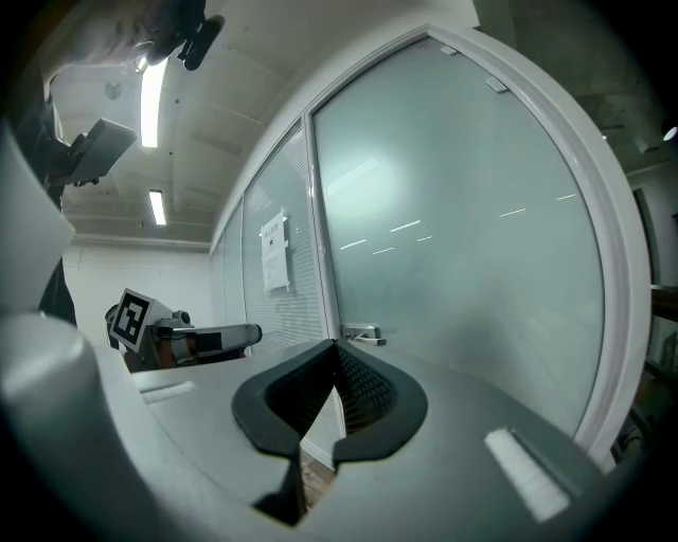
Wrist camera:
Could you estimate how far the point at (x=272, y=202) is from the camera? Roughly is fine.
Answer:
98 centimetres
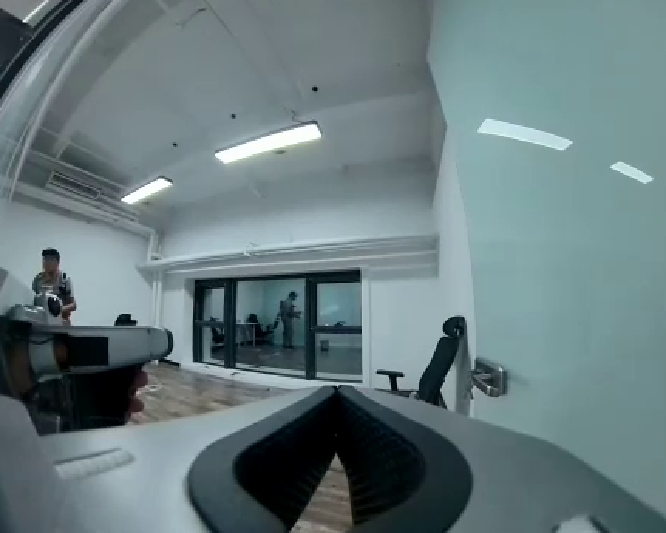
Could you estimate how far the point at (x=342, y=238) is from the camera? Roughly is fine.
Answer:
292 centimetres
